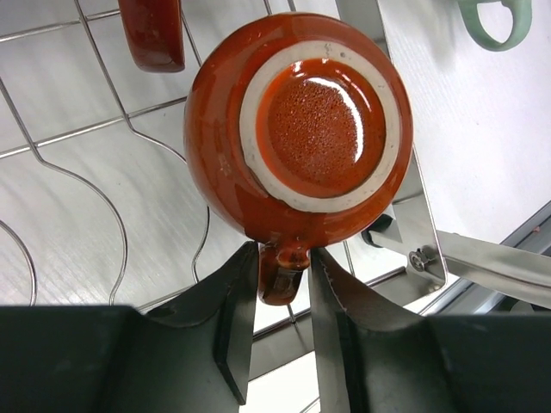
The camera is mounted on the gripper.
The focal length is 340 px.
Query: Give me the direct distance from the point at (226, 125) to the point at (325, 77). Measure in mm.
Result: Approximately 32 millimeters.
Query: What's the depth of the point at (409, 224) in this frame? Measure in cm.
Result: 17.2 centimeters, roughly.
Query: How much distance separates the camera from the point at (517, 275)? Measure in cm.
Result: The camera is 12.1 centimeters from the point at (517, 275).
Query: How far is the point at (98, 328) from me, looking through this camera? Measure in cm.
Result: It's roughly 3.3 centimeters from the lens.
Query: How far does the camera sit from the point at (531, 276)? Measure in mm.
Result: I'd say 117 millimeters.
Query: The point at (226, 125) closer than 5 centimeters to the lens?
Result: No.
